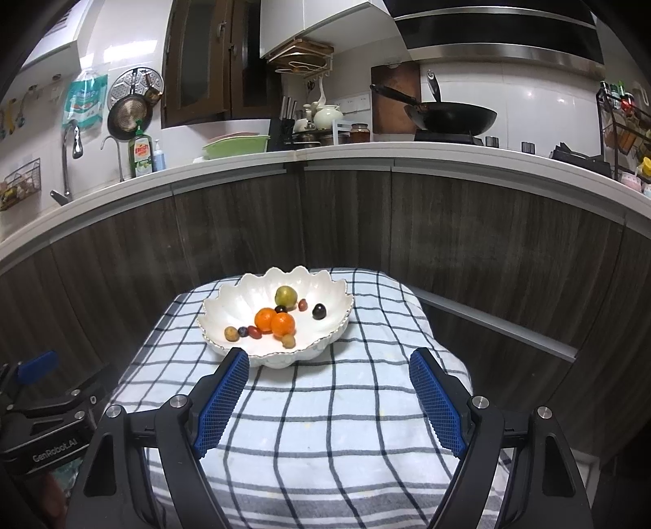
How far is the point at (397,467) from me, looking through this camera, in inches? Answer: About 8.2 in
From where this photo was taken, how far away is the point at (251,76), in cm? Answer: About 106.5 cm
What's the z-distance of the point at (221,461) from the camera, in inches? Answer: About 8.8 in
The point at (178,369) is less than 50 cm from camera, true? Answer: Yes
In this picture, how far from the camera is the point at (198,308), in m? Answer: About 0.540 m
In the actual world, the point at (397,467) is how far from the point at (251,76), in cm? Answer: About 173.8 cm
